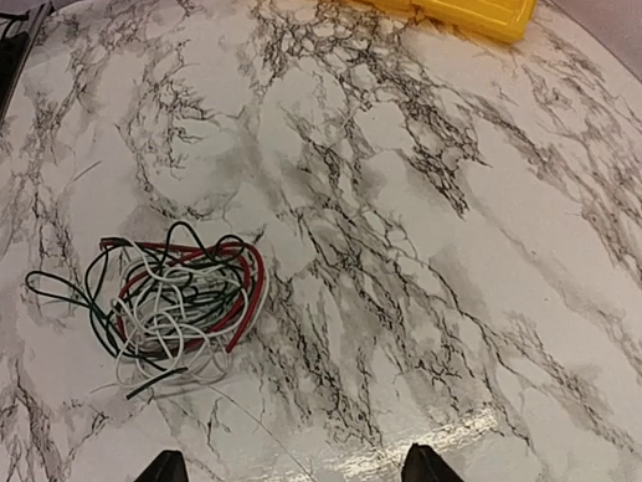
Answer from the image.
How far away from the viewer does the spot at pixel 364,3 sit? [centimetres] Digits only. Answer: 44.6
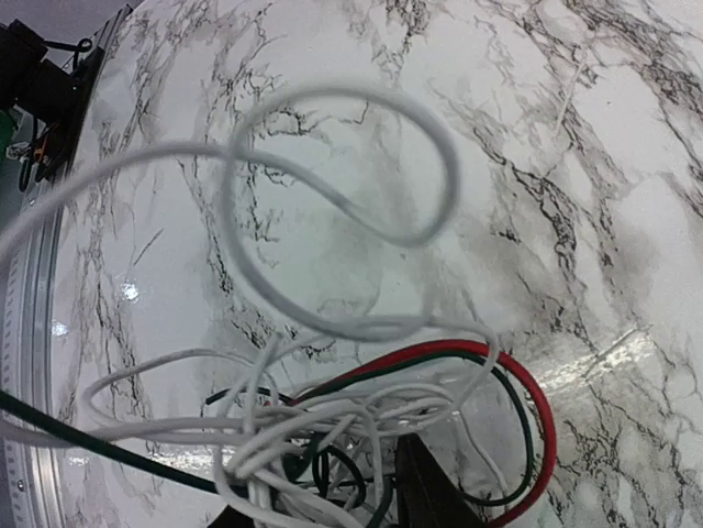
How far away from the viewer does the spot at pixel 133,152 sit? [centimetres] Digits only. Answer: 23.6
